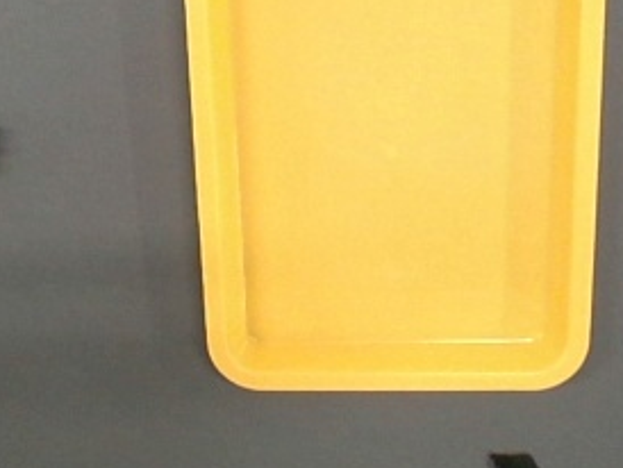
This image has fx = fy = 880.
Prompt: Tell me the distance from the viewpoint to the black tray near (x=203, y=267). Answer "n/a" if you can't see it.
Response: n/a

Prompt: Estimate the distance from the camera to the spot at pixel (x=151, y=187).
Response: 62.8 cm

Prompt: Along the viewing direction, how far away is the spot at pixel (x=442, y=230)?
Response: 62.6 cm

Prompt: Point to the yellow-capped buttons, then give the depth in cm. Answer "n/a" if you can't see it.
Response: n/a

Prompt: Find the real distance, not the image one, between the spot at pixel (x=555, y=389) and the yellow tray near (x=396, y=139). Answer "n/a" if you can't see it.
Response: 22.2 cm

